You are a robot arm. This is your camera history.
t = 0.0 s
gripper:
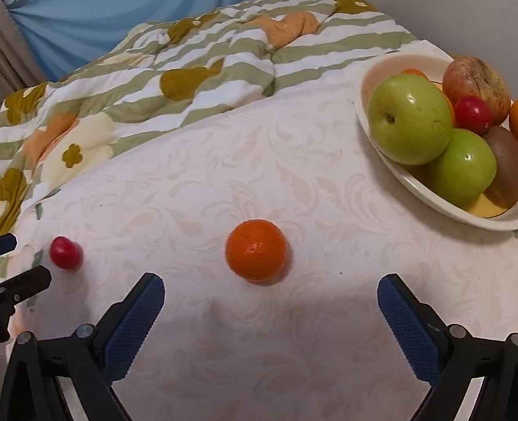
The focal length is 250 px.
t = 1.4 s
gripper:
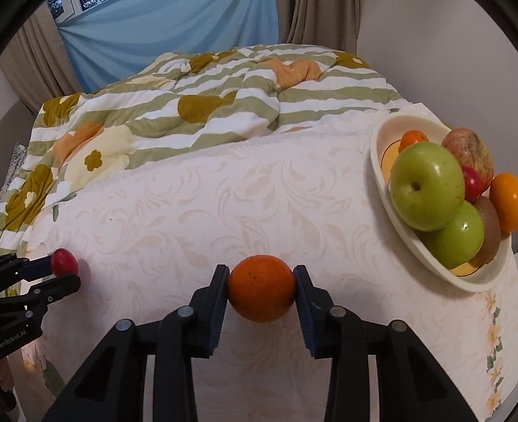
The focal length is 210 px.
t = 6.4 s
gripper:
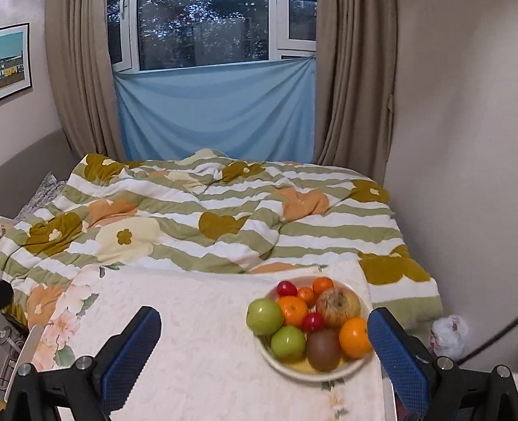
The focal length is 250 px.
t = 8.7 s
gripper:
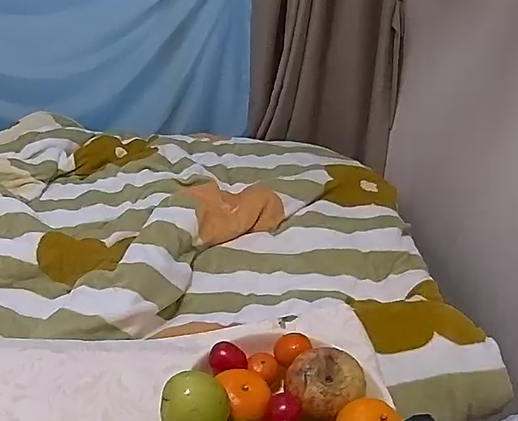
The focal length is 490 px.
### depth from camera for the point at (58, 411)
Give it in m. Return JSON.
{"result_m": 0.396}

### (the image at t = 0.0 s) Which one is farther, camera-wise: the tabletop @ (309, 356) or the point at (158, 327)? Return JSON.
{"result": "point at (158, 327)"}

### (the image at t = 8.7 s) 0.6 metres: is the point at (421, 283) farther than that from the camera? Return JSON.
{"result": true}

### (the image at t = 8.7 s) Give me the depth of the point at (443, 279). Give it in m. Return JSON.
{"result_m": 1.193}

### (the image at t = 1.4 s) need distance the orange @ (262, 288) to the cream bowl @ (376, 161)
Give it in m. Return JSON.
{"result_m": 0.127}

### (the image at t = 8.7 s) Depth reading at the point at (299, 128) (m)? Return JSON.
{"result_m": 1.578}

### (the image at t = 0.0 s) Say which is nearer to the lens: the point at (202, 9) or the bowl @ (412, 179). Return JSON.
{"result": "bowl @ (412, 179)"}

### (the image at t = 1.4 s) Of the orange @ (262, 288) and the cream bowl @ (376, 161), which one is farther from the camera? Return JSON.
{"result": "cream bowl"}

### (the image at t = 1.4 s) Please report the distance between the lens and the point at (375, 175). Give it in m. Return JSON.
{"result_m": 0.138}

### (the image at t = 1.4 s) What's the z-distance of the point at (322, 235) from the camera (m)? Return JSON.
{"result_m": 0.154}

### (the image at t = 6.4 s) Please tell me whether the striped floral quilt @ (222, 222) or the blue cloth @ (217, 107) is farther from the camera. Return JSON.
{"result": "blue cloth"}

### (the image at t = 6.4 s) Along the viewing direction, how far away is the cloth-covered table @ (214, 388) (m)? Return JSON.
{"result_m": 0.286}

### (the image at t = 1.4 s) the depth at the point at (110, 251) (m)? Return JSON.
{"result_m": 0.159}

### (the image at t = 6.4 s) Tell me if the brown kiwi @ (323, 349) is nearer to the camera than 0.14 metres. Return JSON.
{"result": false}

